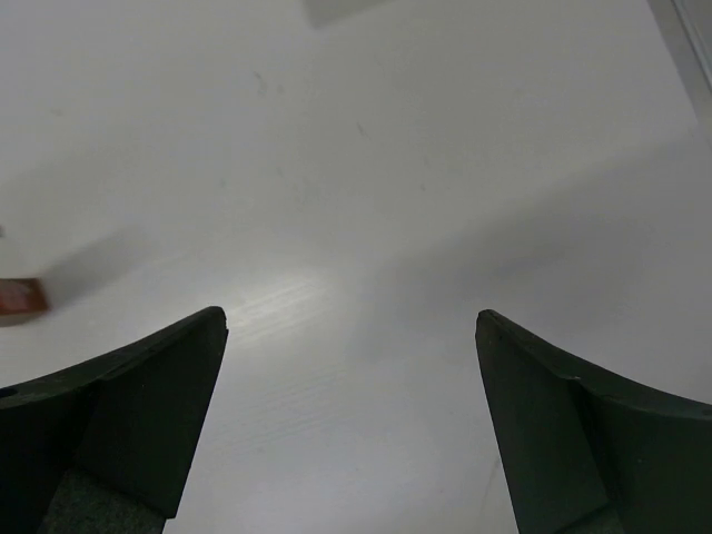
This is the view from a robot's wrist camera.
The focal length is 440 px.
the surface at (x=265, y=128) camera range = 34.9 cm.
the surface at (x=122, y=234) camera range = 35.5 cm.
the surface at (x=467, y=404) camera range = 33.1 cm.
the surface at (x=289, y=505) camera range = 33.8 cm.
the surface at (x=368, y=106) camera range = 34.4 cm.
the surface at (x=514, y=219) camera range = 33.4 cm.
